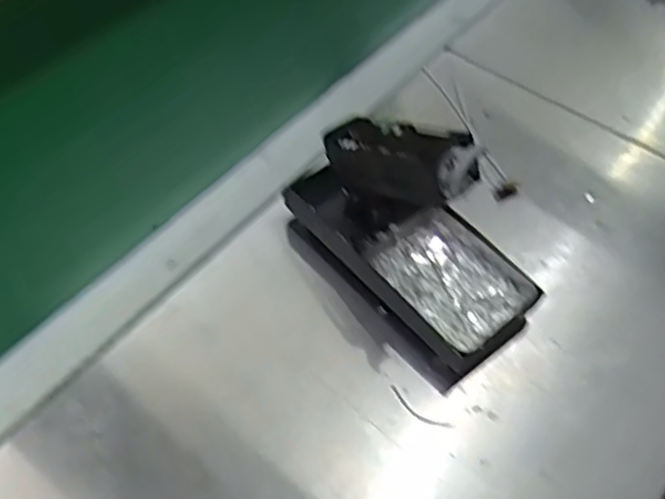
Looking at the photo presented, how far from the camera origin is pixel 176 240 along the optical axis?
45.7 cm

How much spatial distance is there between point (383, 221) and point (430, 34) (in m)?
0.213

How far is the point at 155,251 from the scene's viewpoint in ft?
1.463

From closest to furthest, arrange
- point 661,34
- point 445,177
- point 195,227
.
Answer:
point 445,177
point 195,227
point 661,34

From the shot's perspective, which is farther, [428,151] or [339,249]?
[339,249]

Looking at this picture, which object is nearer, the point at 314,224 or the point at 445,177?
the point at 445,177

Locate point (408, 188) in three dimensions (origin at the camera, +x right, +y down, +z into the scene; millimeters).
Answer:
(43, -34, 385)

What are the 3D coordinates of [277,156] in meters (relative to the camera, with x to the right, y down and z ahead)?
(-0.040, -0.068, 0.503)

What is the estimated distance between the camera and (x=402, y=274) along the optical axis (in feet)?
1.433

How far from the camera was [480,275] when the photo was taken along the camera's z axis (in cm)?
43.6

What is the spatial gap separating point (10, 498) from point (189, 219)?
20.3 centimetres

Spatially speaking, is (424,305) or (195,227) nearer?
(424,305)

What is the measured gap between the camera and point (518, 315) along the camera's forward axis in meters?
0.425

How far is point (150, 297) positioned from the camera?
434 millimetres

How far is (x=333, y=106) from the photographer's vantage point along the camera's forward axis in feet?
1.694

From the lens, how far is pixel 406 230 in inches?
18.18

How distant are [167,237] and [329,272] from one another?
111 mm

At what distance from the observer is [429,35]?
0.586 m

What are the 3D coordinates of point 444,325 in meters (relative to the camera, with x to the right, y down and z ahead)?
(0.068, 0.046, 0.417)

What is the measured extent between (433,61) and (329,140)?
0.220 m

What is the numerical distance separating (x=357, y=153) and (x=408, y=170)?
0.042 meters

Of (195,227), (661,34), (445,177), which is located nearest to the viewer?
(445,177)

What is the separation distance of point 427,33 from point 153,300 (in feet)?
1.069
